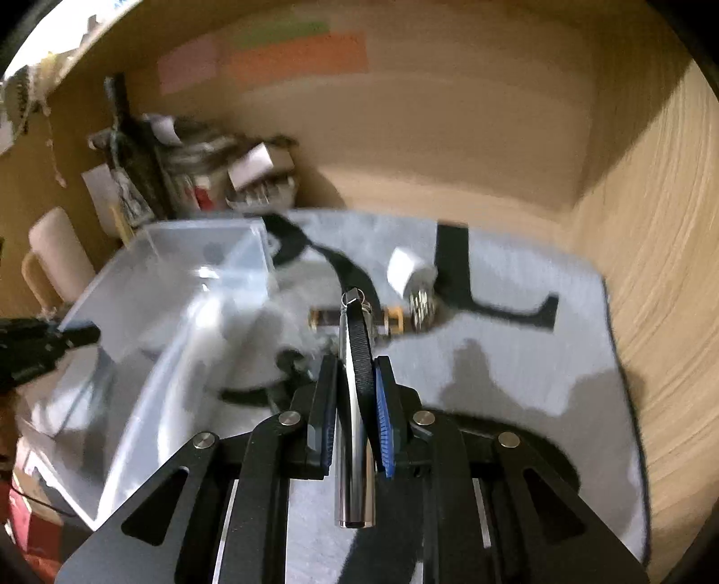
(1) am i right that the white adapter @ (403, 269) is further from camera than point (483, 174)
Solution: No
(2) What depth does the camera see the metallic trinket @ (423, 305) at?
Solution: 224 mm
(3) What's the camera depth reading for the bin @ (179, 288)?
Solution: 281 mm
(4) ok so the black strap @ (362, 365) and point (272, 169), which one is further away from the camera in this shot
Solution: Point (272, 169)
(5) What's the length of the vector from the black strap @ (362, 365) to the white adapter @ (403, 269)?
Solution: 155 mm
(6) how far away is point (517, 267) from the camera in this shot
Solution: 277 mm
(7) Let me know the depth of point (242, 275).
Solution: 268 mm
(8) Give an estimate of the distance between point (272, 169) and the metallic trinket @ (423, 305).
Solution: 275 mm
